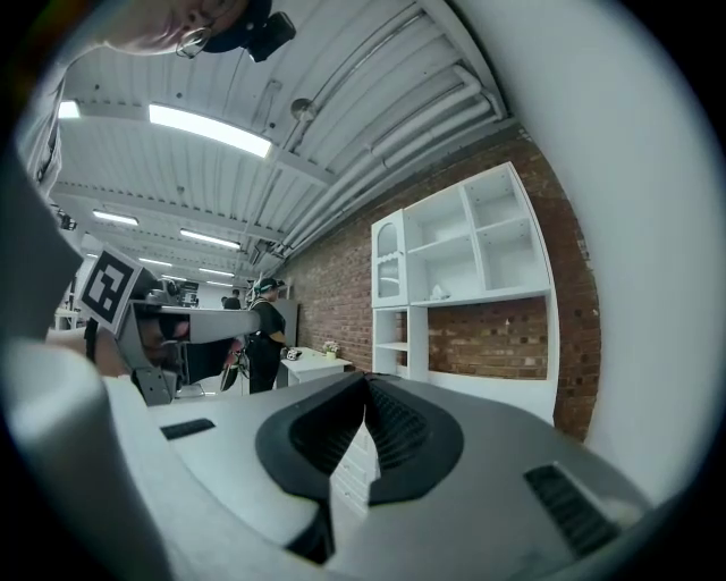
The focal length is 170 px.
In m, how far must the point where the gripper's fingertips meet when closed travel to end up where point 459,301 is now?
0.85

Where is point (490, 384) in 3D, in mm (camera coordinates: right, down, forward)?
(723, 546, 776)

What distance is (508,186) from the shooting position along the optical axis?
2.354 ft

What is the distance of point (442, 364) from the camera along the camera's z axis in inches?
41.56

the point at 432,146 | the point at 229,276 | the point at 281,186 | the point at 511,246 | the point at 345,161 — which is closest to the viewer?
the point at 511,246

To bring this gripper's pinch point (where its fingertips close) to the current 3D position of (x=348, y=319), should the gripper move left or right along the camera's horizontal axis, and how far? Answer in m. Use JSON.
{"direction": "left", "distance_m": 0.164}

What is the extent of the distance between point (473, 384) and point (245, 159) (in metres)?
3.03

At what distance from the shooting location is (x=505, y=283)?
0.78 metres

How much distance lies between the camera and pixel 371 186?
167.4 centimetres

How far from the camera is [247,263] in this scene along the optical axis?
4.37 meters

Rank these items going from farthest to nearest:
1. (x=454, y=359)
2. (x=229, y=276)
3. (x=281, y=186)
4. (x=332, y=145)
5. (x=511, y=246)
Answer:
(x=229, y=276), (x=281, y=186), (x=332, y=145), (x=454, y=359), (x=511, y=246)

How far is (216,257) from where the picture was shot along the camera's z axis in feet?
12.60

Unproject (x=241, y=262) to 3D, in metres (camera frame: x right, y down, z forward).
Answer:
(-3.533, -0.750, 4.276)

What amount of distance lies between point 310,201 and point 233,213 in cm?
155.3

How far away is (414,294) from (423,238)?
0.47 m

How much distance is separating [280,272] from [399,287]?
4079mm

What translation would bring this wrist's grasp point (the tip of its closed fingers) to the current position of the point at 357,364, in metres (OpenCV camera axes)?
(-0.058, 0.720, 1.550)

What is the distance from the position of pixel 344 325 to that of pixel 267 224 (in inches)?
102.77

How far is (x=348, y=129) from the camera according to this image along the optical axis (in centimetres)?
132.5

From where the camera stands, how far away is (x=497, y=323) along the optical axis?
0.85 metres

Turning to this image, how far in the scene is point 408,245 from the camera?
1068 mm

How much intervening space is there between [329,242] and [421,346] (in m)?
2.03

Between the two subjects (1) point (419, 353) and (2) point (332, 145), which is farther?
(2) point (332, 145)

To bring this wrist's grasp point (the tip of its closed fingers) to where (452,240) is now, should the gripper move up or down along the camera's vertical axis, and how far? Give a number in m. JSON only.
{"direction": "up", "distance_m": 0.312}

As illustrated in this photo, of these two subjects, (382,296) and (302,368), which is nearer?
(382,296)

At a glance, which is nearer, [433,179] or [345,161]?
[433,179]

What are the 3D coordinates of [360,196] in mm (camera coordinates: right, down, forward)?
(-47, -1046, 1810)
